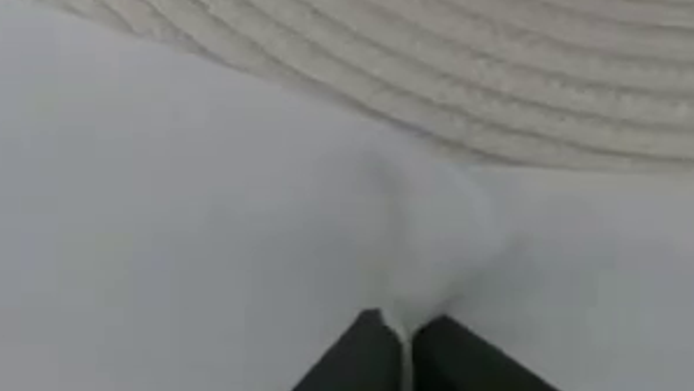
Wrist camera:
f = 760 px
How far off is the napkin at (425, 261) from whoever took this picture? 14.6 centimeters
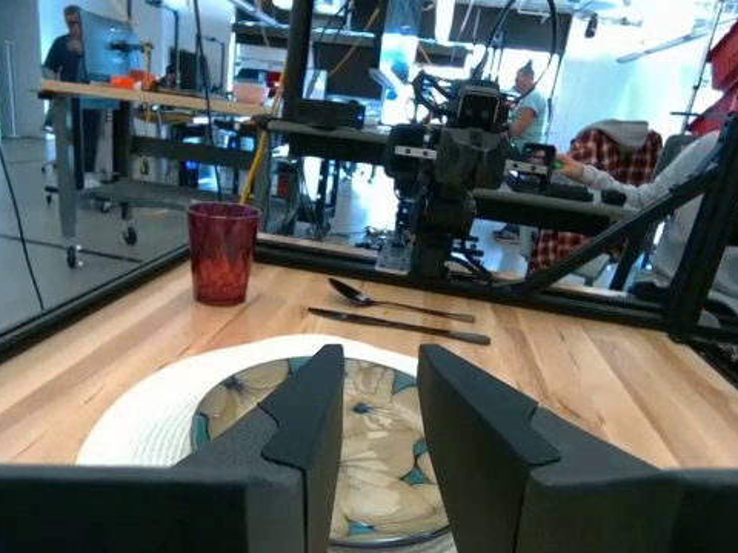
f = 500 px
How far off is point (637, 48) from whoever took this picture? 416.3 centimeters
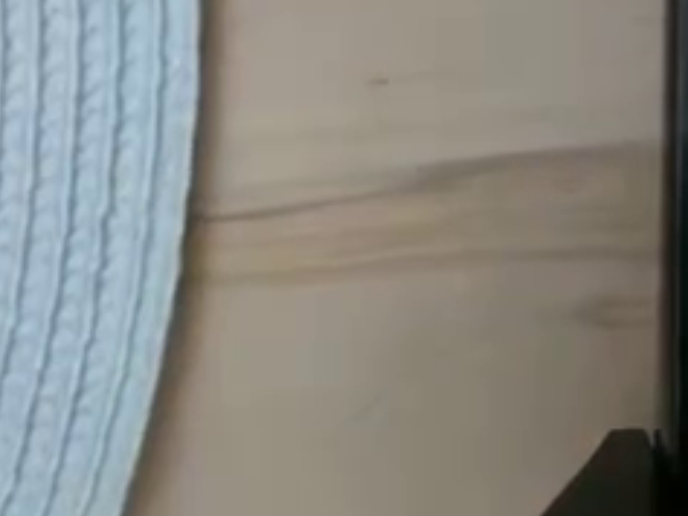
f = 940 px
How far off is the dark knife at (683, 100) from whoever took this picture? 9.6 centimeters
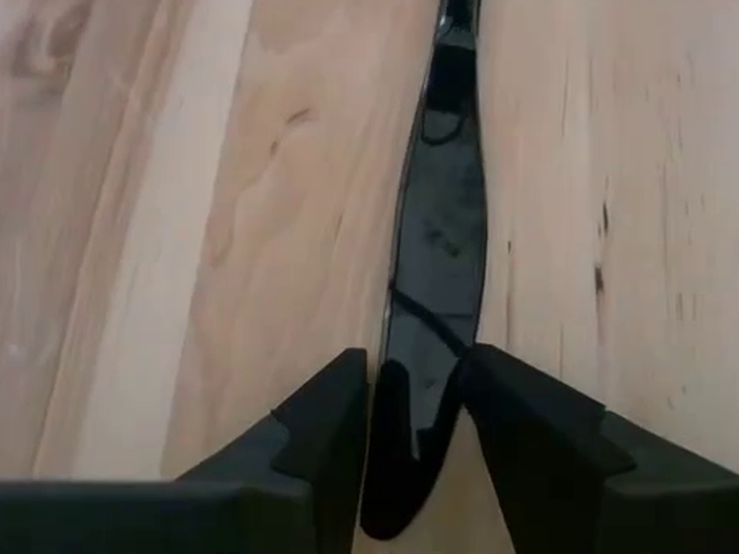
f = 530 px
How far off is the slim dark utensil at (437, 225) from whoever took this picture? 9.6 centimeters
